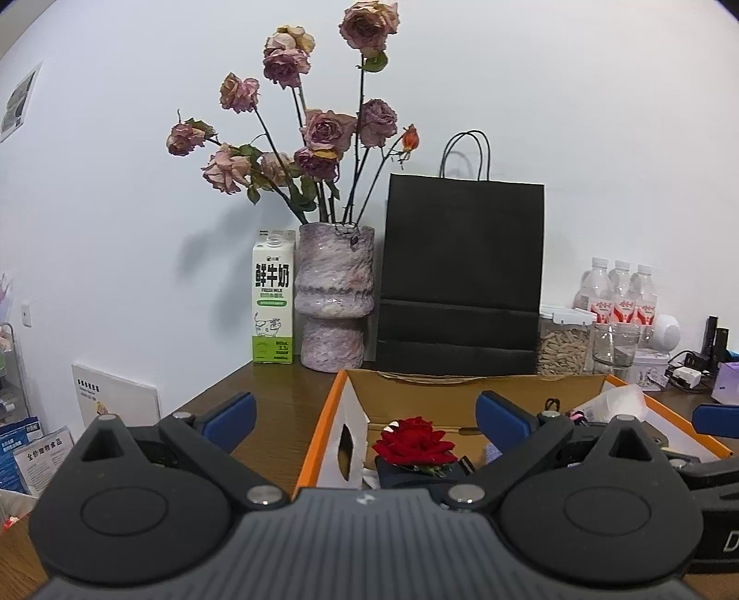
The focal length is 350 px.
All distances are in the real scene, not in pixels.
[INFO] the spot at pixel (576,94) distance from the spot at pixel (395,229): 51.7 cm
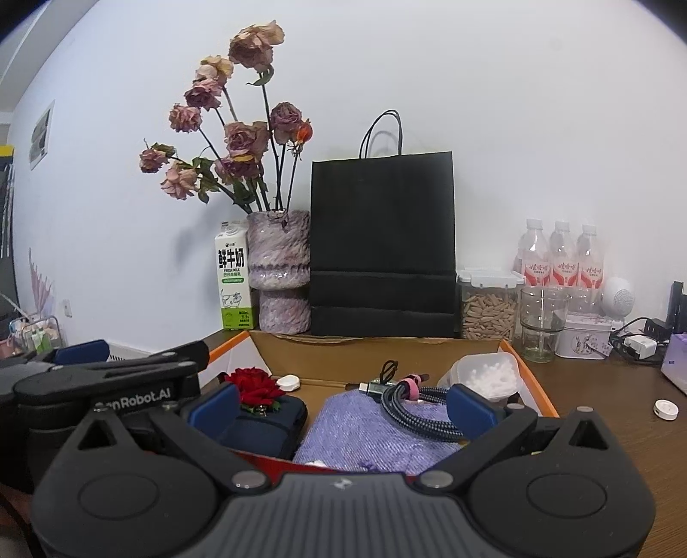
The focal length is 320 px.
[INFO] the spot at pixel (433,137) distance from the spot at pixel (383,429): 55.6 cm
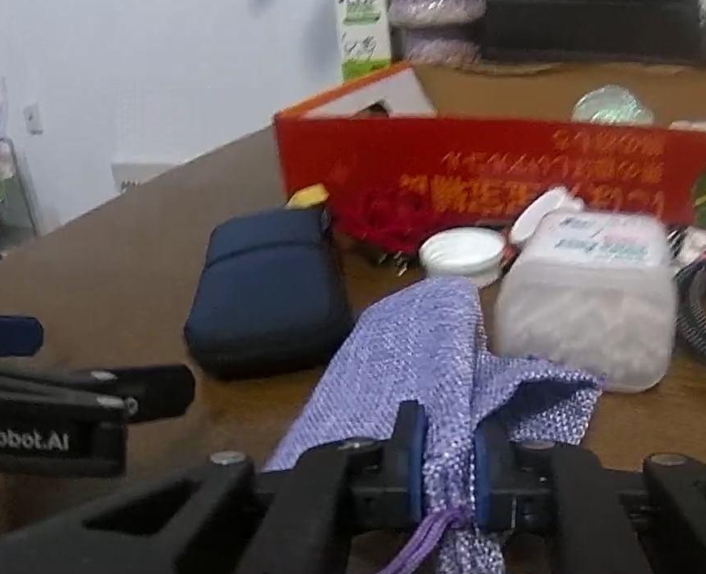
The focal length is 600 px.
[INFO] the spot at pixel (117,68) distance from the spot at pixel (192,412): 123.6 cm
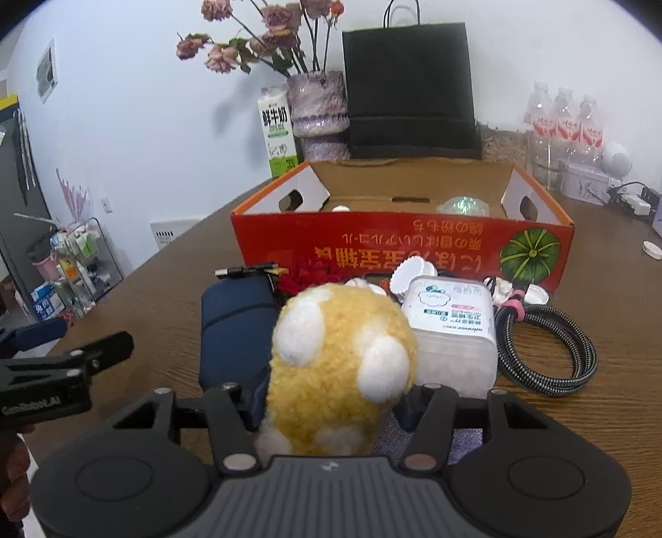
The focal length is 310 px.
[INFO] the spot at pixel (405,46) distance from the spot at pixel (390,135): 19.6 cm
